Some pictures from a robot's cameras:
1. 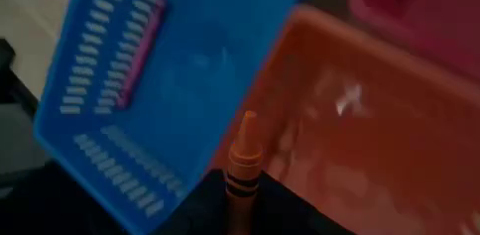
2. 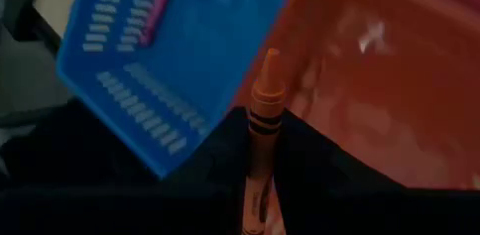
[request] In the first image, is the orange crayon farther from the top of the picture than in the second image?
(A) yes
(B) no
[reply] A
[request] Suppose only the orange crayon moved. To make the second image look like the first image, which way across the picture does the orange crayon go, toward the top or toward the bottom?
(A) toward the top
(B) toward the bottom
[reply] B
